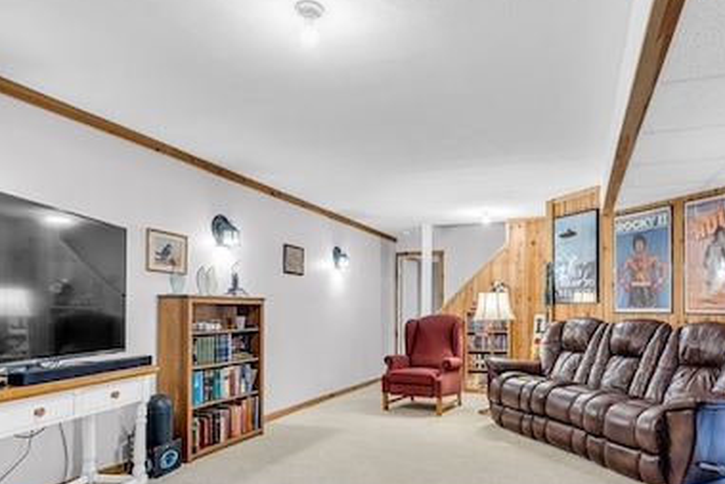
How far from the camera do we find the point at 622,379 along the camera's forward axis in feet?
13.3

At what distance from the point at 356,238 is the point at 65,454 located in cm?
481

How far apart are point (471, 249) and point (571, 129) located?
4346 millimetres

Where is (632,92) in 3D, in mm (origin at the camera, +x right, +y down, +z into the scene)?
(1189, -643, 2267)

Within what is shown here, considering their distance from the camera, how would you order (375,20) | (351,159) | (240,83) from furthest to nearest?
(351,159) > (240,83) > (375,20)

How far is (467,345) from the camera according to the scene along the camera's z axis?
691 centimetres

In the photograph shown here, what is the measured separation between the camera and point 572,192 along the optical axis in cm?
553

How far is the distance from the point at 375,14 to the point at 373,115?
3.84 ft

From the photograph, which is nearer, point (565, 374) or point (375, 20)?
point (375, 20)

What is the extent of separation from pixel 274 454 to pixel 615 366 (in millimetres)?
2929

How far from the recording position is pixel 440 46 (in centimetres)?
256

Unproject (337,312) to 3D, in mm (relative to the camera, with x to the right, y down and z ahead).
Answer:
(-299, 971, 6926)

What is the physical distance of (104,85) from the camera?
10.5 ft

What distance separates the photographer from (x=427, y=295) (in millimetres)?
8070

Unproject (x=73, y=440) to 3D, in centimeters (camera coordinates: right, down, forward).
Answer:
(-182, 129, 339)

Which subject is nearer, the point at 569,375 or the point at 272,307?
the point at 569,375

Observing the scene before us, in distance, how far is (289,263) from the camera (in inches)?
229

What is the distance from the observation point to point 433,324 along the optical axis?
621cm

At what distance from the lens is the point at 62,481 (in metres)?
3.27

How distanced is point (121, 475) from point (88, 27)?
275cm

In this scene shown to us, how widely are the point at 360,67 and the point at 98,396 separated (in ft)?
7.26

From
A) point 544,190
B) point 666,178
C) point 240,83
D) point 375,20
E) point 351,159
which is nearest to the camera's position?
point 375,20

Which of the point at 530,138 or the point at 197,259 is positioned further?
the point at 197,259
